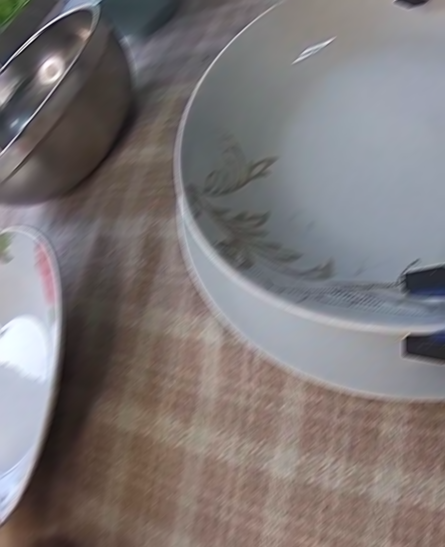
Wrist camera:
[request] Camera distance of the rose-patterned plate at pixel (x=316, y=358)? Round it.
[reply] 13 centimeters.
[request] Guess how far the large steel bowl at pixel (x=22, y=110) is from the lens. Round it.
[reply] 31 centimeters.
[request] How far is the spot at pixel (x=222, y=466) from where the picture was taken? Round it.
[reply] 17 centimeters.
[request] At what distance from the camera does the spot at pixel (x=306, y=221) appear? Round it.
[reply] 16 centimeters.
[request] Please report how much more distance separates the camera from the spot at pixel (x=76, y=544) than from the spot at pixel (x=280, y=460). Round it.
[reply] 3 centimeters.
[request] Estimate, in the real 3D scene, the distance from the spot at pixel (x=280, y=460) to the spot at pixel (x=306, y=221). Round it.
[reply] 9 centimeters.
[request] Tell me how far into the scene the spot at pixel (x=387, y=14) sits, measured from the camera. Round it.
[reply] 18 centimeters.
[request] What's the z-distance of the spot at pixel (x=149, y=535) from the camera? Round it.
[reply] 17 centimeters.
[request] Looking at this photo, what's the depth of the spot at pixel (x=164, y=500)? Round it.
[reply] 18 centimeters.
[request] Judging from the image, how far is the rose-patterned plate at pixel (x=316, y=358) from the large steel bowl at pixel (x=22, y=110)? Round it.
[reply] 29 centimeters.
